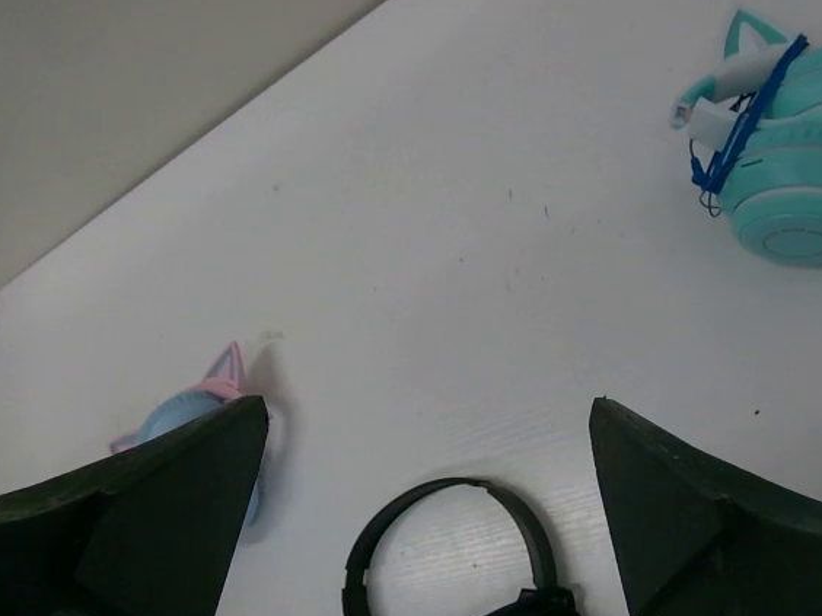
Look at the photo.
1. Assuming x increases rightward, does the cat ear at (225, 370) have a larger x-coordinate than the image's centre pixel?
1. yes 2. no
2
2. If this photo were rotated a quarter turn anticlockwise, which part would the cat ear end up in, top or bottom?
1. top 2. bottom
2
